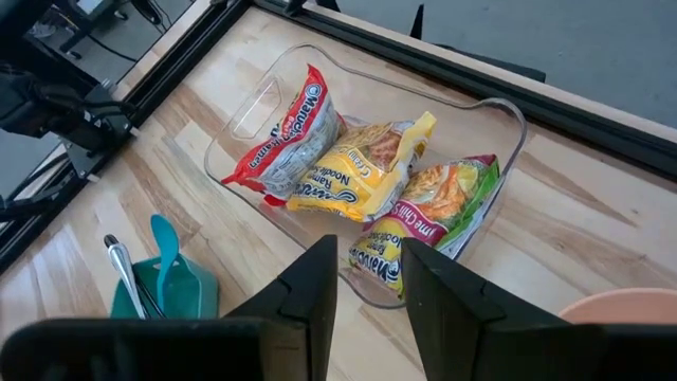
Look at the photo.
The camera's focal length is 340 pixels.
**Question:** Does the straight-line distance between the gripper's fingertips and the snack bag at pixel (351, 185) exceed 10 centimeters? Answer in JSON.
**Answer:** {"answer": true}

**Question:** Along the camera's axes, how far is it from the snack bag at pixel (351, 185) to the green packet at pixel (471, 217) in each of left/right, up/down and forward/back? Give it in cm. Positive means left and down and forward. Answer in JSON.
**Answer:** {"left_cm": -7.6, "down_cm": 2.2, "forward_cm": -6.5}

